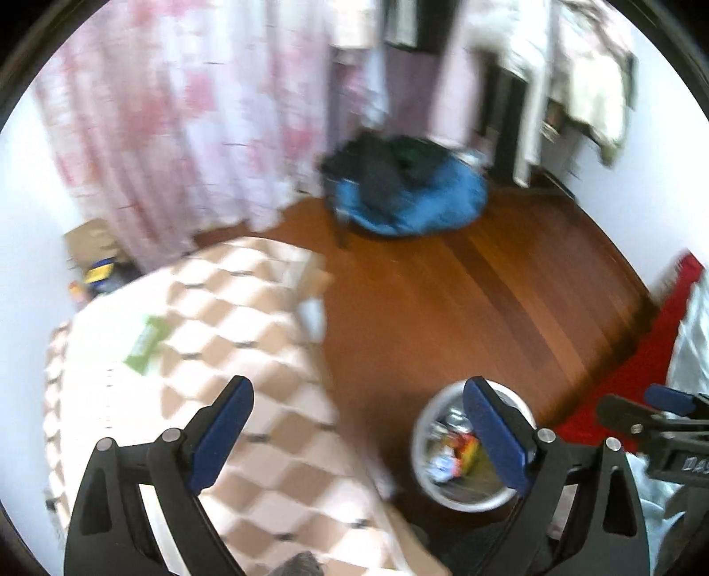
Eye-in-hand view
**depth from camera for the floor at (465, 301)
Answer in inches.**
35.0

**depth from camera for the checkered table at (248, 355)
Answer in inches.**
12.3

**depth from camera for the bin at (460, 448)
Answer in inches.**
20.7

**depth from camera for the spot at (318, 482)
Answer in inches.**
9.3

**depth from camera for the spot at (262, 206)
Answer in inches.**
38.6

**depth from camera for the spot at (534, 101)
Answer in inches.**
22.6

